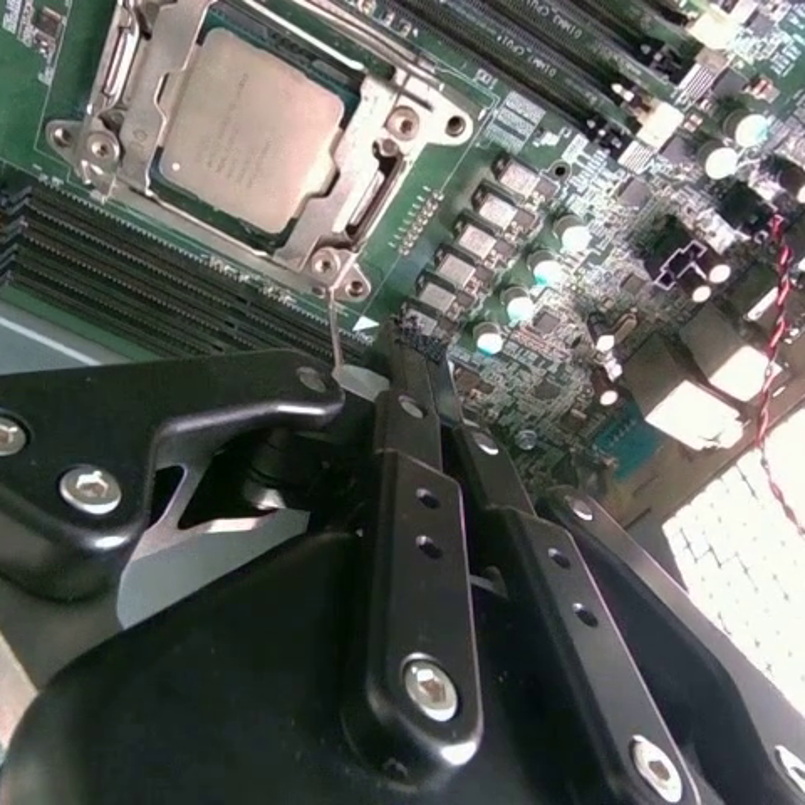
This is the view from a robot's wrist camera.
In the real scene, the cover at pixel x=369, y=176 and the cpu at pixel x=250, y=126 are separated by 3.4 cm, point to point.
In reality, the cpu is 4.4 cm wide.
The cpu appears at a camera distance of 17.4 cm.
